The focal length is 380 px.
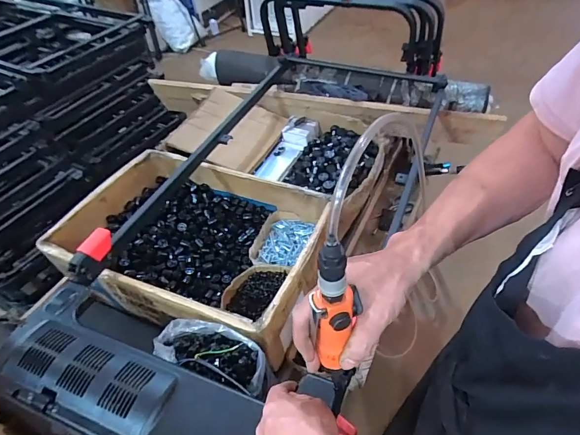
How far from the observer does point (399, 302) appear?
0.373 m

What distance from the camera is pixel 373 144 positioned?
103.3cm

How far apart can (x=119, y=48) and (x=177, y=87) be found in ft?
1.979

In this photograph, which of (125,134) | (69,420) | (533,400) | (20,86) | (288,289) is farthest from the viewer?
(125,134)

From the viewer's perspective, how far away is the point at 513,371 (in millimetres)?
277

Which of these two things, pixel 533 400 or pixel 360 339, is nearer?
pixel 533 400

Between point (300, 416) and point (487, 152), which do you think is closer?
point (300, 416)

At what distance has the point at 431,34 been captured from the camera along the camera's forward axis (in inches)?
41.18

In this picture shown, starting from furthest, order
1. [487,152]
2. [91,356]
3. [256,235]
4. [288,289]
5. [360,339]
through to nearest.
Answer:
[256,235], [288,289], [91,356], [487,152], [360,339]

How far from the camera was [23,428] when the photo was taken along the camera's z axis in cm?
57.3

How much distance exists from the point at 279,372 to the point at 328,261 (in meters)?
0.511

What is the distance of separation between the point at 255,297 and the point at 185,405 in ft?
1.010

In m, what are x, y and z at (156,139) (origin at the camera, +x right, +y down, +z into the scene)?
(-0.666, -0.397, 1.974)

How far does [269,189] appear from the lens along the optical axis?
89.2 centimetres

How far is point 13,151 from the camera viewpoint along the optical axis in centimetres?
132.0

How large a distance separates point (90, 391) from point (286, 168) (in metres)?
0.719

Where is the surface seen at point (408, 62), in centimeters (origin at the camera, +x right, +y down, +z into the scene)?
(36.1, -46.8, 110.6)

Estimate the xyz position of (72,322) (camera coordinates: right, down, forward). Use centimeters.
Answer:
(-32.4, 15.9, 60.1)

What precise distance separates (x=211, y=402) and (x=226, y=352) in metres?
0.099

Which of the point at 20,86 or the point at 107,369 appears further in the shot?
the point at 20,86

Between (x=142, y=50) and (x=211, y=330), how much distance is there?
1519mm

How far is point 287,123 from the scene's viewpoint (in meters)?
1.147

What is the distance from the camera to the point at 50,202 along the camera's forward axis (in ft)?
4.673
